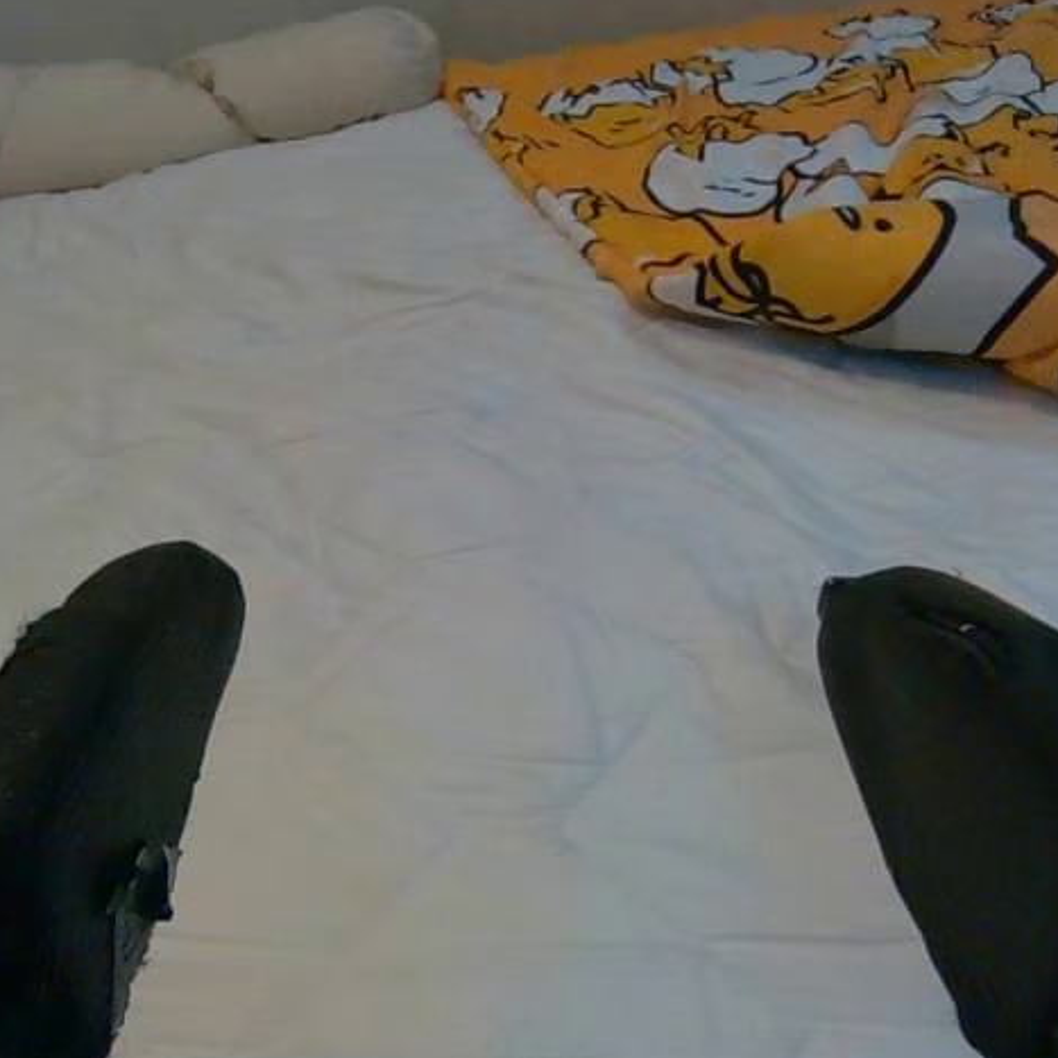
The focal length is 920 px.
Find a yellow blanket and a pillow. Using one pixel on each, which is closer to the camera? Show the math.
Yellow blanket: at (936, 173), depth ~ 61.0 cm
Pillow: at (352, 66), depth ~ 102.5 cm
Compare the depths: 61.0 < 102.5
Closer: yellow blanket
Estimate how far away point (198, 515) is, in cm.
47.5
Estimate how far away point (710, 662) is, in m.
0.345
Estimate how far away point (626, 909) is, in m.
0.278
